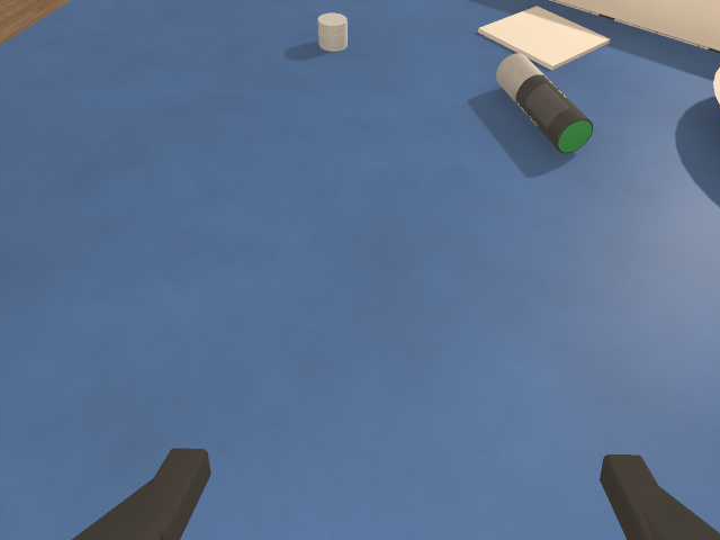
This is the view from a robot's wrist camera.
Q1. Between the battery at (543, 104) and the cap at (333, 32), which is further from where the shot was taken? Answer in a sentence.
A1. From the camera's viewpoint, the farther of the cap at (333, 32) and the battery at (543, 104) is the cap.

Q2. Range to the tile at (543, 37)? Answer in a sentence.
A2. The tile at (543, 37) appears at a camera distance of 360 millimetres.

Q3. If you measured from the camera, how much farther would the surface at (489, 39) be than the surface at (609, 181)? Answer in a sentence.
A3. The range offset of the surface at (489, 39) beyond the surface at (609, 181) is 100 millimetres.

Q4. quick q: the surface at (570, 402) under 300 millimetres from the cam? Yes or no?
A4. Yes

Q5. Measure the battery at (543, 104) to the tile at (543, 37), straight line. Answer in a sentence.
A5. The distance from the battery at (543, 104) to the tile at (543, 37) is 113 millimetres.

Q6. I want the one farther from the camera, the surface at (231, 80) or the surface at (192, 16). Answer in a sentence.
A6. As for the surface at (231, 80) and the surface at (192, 16), the farther away is the surface at (192, 16).

Q7. Would the surface at (163, 165) be more than 600 millimetres from the camera in this shot? Yes or no?
A7. No

